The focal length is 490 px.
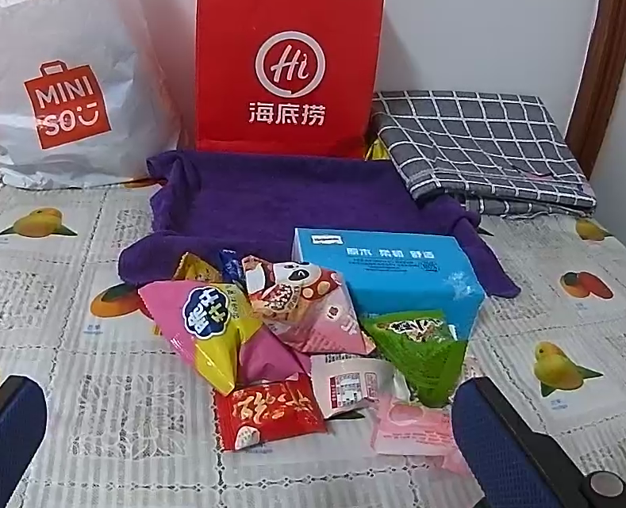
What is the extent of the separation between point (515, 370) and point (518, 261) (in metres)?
0.18

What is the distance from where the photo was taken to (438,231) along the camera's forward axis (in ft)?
1.84

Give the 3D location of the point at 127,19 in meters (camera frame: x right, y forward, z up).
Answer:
(-0.197, 0.462, 0.258)

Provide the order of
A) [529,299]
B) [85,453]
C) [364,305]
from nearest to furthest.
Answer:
1. [85,453]
2. [364,305]
3. [529,299]

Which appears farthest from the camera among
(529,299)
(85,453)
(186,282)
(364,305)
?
(529,299)

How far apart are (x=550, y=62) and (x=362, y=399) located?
2.339 ft

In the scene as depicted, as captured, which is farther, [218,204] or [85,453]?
[218,204]

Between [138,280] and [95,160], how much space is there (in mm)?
210

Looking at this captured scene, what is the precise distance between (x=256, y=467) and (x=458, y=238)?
13.65 inches

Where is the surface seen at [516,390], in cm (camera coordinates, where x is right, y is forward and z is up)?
(17.0, 36.9, -11.2)

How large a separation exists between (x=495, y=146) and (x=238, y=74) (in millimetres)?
401

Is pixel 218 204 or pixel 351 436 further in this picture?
pixel 218 204

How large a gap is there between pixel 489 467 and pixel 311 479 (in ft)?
0.71

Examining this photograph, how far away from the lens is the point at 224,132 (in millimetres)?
592

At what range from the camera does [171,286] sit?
344mm

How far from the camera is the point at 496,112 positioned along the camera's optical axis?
2.395ft

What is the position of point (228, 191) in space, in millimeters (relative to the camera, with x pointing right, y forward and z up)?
(-102, 580, 76)

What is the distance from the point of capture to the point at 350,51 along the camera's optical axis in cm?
56.0

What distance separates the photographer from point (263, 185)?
1.955 ft

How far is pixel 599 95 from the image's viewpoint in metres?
0.75

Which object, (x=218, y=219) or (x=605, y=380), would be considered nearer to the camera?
(x=605, y=380)

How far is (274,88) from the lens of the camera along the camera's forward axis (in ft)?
1.86

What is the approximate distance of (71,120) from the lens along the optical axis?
49.7cm
